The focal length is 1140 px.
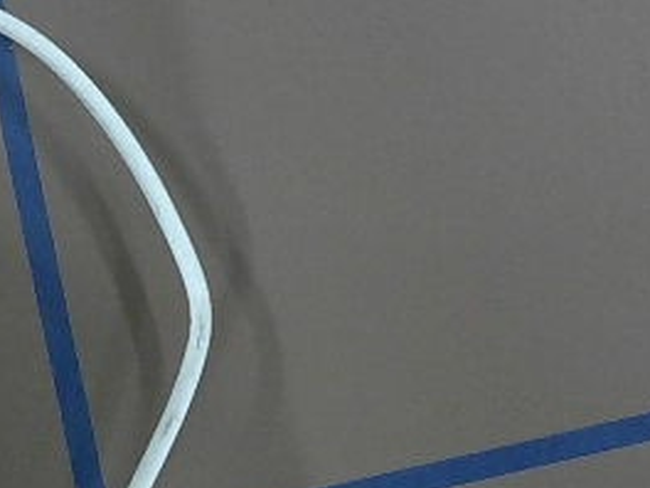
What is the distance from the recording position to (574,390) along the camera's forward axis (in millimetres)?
424

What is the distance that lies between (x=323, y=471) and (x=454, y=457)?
0.156 ft

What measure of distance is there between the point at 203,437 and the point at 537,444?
0.121 m

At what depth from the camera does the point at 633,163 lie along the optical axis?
431 millimetres

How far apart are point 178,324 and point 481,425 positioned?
11.5 cm

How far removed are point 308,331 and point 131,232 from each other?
73 mm

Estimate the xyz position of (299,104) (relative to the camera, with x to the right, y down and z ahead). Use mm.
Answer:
(-10, -51, 420)

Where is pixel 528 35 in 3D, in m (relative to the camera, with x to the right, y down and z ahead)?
(0.076, -0.078, 0.430)

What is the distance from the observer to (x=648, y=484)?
424 millimetres

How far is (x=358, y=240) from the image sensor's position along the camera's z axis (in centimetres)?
41.9

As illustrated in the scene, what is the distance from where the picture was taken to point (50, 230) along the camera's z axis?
409 mm

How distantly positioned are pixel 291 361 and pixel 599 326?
0.373ft

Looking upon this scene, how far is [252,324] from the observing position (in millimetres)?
414

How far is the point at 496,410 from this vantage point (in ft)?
1.379

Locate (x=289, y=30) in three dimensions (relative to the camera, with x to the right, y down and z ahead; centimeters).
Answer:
(-1.3, -7.9, 42.1)

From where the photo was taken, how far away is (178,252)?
1.259 feet

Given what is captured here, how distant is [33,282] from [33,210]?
26mm

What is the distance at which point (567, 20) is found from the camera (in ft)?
1.416
